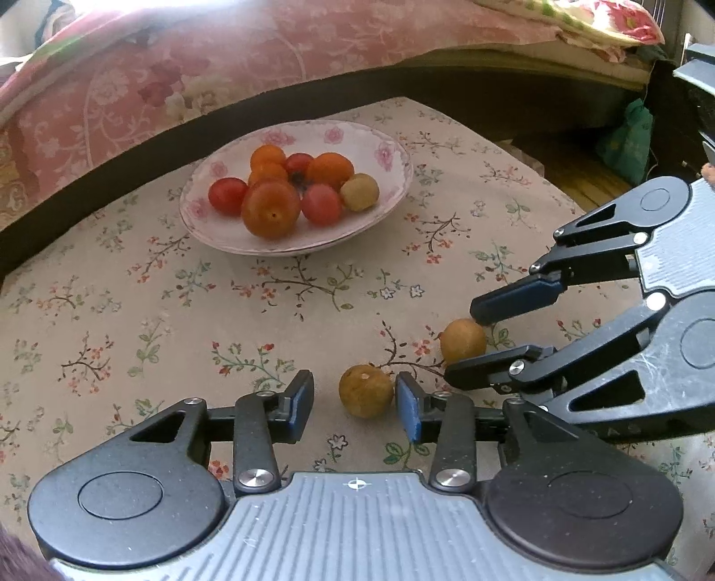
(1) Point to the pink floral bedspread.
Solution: column 224, row 67
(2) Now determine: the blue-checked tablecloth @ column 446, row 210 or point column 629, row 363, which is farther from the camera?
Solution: Not visible
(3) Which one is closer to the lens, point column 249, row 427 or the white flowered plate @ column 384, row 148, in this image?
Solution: Point column 249, row 427
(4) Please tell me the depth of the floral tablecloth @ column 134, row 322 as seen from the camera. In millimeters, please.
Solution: 170 millimeters
